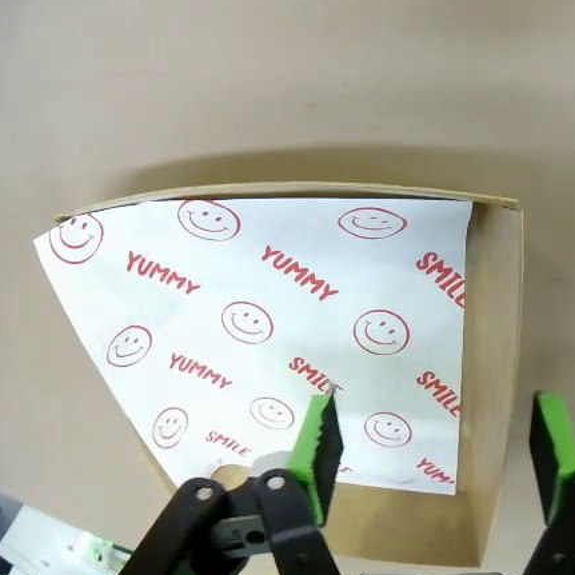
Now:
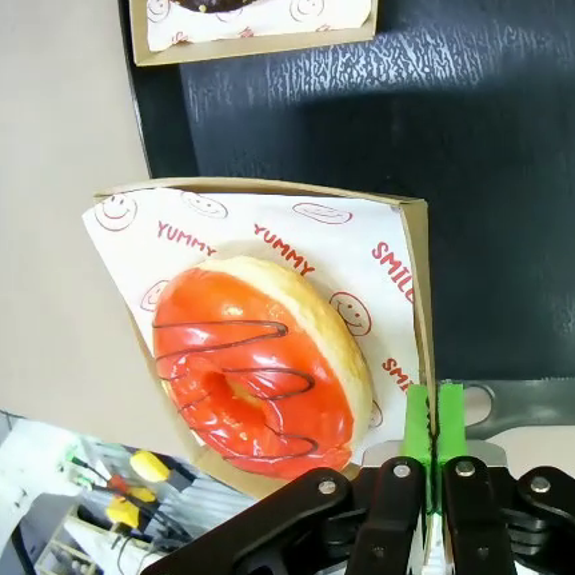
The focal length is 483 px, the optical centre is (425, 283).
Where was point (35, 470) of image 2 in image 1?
[62, 562]
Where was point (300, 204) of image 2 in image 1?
moved
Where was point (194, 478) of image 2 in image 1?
hidden
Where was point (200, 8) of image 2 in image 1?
out of view
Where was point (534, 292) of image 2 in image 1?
out of view
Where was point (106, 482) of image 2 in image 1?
hidden
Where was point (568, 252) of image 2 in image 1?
out of view
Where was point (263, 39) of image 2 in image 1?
out of view
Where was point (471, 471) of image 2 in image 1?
on the gripper
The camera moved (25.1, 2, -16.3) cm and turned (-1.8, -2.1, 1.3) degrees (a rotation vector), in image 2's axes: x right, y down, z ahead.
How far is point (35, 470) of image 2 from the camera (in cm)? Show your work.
In image 1: (62, 562)
Lens distortion: too large to triangulate
Estimated depth ≈ 59.8 cm
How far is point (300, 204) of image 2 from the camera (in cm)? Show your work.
In image 1: it moved, so can't triangulate
Estimated depth ≈ 12.9 cm
